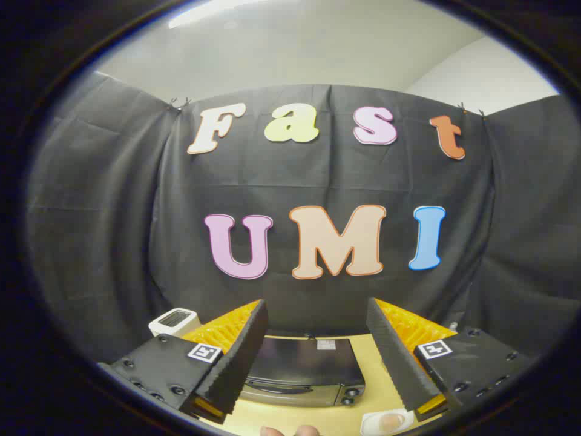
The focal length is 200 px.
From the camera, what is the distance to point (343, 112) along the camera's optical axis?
759 millimetres

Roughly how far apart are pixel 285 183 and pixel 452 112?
109.6cm

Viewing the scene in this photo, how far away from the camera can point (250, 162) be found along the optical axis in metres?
0.782

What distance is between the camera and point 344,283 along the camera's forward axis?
0.693 metres

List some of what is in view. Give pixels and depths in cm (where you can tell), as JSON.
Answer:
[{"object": "black toaster oven", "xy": [305, 370], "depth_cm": 31.7}, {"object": "light wooden table", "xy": [376, 363], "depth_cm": 45.1}, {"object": "small white appliance", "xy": [173, 320], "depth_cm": 52.3}, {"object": "small white plate", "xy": [387, 421]}]

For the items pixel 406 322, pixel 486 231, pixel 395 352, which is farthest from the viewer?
pixel 486 231

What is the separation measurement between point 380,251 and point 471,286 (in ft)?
2.106

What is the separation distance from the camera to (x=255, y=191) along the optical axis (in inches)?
30.04

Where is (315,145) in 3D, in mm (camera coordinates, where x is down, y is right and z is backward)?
(-339, 93, -756)

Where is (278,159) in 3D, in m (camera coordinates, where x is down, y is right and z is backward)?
(-0.269, -0.053, -0.768)

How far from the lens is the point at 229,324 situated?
0.099m

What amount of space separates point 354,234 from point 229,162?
609 millimetres

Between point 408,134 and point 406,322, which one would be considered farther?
point 408,134

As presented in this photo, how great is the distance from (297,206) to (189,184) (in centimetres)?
50.8

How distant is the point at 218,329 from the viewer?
9.2 cm

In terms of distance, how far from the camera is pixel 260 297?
2.401 feet

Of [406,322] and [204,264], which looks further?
[204,264]

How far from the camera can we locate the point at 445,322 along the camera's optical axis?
622mm
